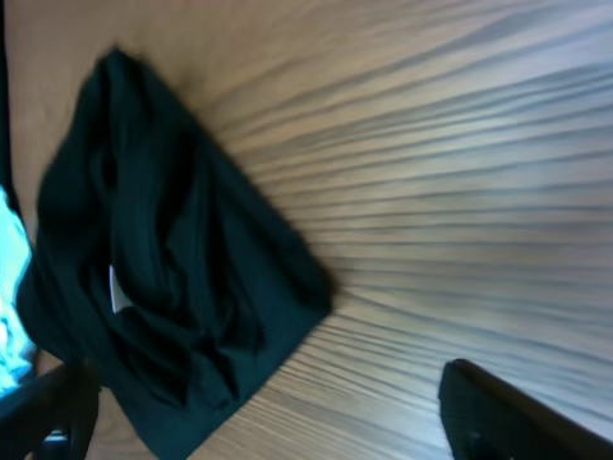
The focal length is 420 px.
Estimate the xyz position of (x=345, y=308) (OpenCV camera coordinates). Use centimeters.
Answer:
(2.0, 4.2, 22.3)

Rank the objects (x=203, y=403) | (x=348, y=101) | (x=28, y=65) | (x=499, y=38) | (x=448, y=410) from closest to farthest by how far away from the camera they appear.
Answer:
(x=448, y=410) < (x=499, y=38) < (x=348, y=101) < (x=203, y=403) < (x=28, y=65)

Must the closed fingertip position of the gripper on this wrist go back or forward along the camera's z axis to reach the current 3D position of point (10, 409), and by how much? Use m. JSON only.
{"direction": "back", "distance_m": 0.032}

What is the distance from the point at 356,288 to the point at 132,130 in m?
0.155

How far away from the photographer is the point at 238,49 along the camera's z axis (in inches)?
9.19

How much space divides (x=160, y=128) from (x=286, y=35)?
0.294 feet

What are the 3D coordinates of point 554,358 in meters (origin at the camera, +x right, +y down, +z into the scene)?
(0.100, 0.052, 0.178)

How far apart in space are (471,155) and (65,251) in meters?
0.219

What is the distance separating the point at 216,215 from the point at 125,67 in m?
0.111

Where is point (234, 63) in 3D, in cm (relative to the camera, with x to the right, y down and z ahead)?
(-4.2, -9.6, 23.6)

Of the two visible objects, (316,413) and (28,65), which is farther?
(28,65)

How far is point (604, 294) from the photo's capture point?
0.544 ft

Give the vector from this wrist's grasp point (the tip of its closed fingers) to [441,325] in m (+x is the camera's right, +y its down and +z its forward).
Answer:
(0.071, 0.010, 0.104)

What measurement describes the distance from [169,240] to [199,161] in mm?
50

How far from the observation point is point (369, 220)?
0.685 feet

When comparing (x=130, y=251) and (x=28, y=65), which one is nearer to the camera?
(x=130, y=251)

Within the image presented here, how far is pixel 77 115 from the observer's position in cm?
24.5

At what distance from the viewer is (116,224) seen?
0.728 ft

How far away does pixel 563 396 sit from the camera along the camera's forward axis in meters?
0.178

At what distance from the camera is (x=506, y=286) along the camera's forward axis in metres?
0.183

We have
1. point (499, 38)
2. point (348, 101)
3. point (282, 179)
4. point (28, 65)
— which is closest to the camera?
point (499, 38)

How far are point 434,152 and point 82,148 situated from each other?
0.198 m

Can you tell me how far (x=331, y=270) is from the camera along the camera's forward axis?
22.4 cm

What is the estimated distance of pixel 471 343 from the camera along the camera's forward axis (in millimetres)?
193

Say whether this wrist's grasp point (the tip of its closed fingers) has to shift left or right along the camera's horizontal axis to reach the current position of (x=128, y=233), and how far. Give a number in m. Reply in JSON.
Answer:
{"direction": "left", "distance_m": 0.089}

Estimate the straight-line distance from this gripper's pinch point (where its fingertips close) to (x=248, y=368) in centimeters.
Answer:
15.7
